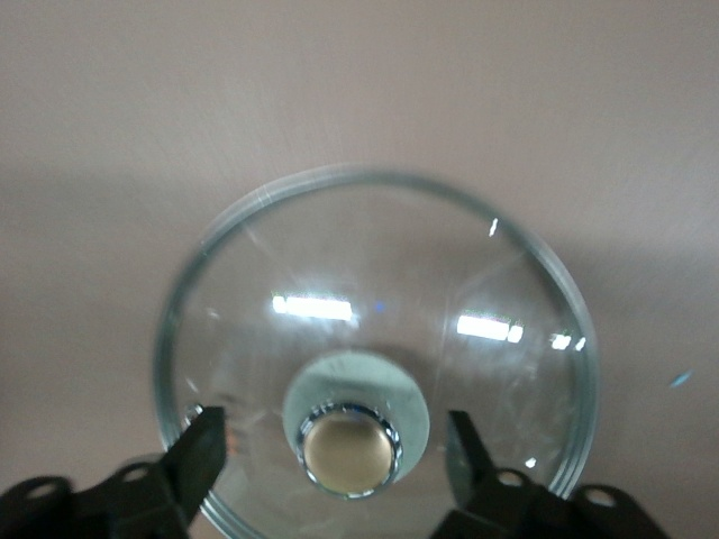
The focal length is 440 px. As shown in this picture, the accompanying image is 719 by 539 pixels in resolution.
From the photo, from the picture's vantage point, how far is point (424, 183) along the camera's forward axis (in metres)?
0.227

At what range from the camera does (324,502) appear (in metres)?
0.255

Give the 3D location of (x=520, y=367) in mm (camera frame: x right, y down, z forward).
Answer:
(85, 50, 234)

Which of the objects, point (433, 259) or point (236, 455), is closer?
point (433, 259)

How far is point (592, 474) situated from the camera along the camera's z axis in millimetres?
238

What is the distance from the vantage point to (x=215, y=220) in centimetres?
23.9

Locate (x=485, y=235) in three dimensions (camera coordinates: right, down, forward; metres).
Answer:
(0.064, -0.020, 0.227)

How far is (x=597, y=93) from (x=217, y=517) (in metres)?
0.316

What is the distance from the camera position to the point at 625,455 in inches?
9.27

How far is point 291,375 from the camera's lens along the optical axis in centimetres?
24.7

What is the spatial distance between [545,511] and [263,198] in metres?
0.191

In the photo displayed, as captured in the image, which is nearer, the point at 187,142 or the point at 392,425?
the point at 392,425

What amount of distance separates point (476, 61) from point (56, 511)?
0.775ft

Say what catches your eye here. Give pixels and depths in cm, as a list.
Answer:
- lid [372, 271]: 23.5 cm

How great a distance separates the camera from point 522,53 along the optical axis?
215 mm

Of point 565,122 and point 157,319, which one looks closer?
point 565,122

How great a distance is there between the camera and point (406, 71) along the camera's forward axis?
22.1 cm

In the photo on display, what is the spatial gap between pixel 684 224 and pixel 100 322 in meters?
0.323
